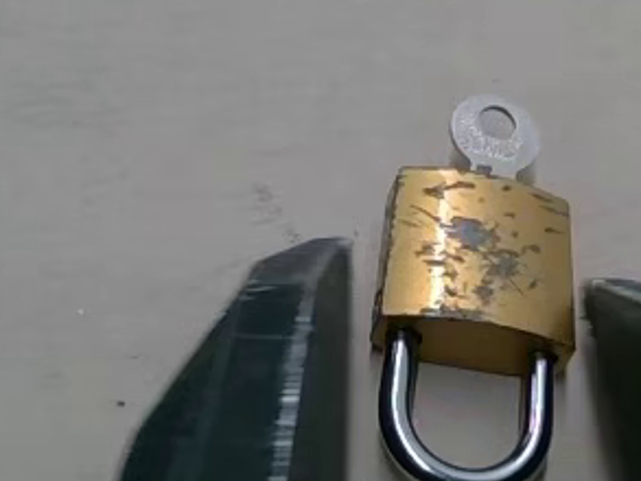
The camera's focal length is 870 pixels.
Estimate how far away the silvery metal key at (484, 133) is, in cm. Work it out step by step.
True span ≈ 1.3 cm
Edges: (448, 126), (538, 145)
Span in the image = √((538 − 448)² + (145 − 126)²) = 92 px
Depth = focal length × true span ÷ span in the image = 870 × 1.3 ÷ 92 = 12.3 cm
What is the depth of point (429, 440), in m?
0.10
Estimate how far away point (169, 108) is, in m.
0.12
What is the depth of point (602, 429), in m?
0.10
